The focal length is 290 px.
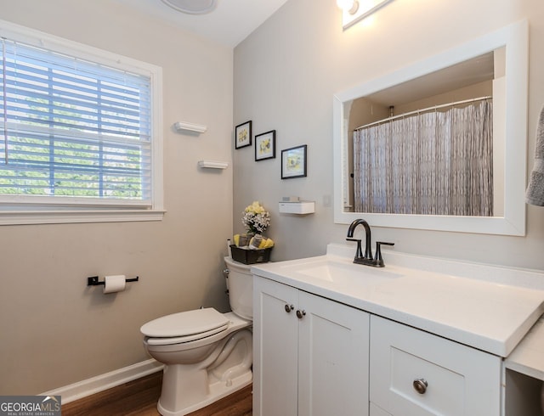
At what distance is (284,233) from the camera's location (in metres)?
1.98

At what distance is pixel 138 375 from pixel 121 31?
7.75 ft

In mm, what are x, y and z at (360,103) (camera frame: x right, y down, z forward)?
(467, -552, 1507)

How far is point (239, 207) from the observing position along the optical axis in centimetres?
240

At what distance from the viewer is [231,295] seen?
202 centimetres

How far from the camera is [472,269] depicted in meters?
1.11

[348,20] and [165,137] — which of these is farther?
[165,137]

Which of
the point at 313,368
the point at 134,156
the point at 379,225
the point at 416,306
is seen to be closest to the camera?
the point at 416,306

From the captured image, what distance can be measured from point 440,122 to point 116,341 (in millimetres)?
2294

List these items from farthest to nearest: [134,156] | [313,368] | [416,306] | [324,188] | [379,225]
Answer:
[134,156]
[324,188]
[379,225]
[313,368]
[416,306]

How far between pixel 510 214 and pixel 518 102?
1.30 feet

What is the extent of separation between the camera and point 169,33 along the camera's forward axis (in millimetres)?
2129

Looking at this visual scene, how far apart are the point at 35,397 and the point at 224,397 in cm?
107

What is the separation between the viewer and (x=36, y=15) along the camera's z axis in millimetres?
1663

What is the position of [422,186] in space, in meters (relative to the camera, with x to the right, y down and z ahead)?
(0.67, -0.10, 1.29)

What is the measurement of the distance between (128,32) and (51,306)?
1.84 metres

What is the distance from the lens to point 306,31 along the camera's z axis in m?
1.80

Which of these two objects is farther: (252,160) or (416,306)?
(252,160)

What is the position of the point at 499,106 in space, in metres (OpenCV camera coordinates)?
(0.84, -0.37, 1.06)

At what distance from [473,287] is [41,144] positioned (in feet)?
7.49

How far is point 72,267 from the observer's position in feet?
5.87

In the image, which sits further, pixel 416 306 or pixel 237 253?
pixel 237 253

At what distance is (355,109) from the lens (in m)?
1.53
